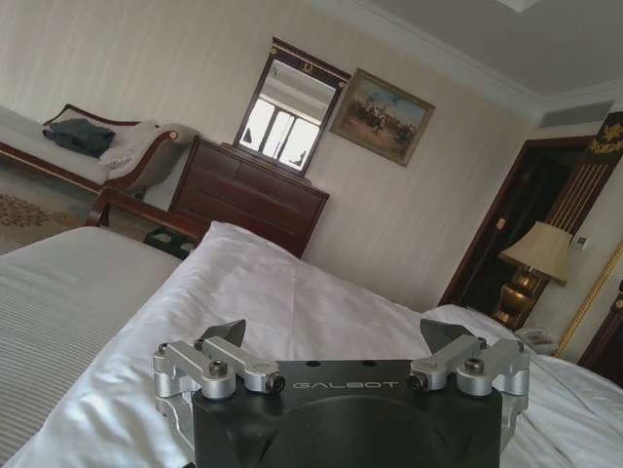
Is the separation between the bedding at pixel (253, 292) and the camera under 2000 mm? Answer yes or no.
Yes
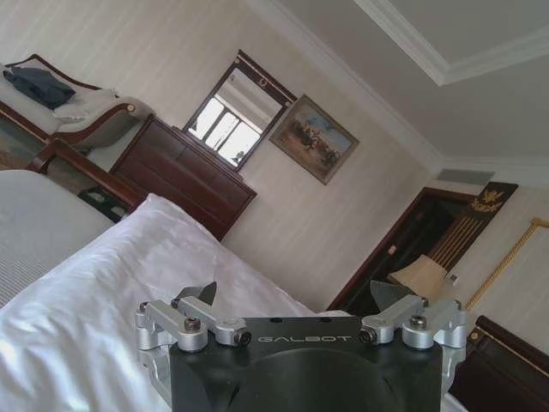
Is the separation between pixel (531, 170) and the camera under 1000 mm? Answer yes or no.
No
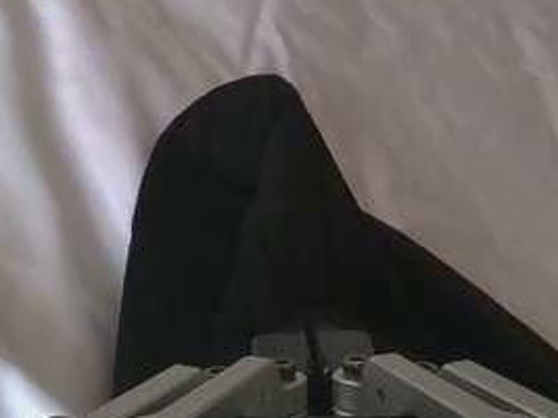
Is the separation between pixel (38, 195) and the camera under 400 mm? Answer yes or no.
Yes
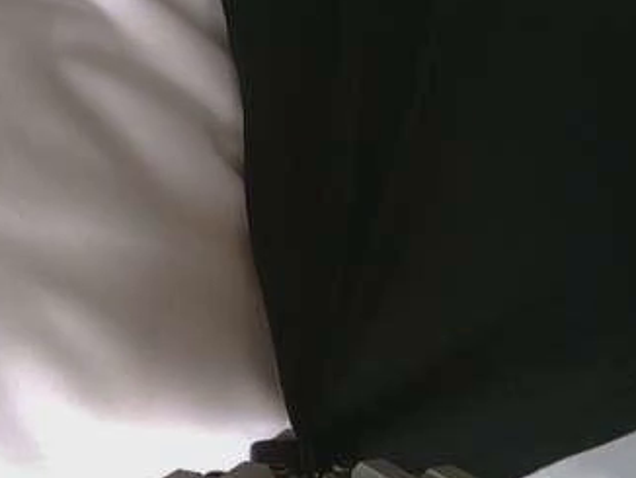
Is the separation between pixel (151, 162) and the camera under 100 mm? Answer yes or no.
No
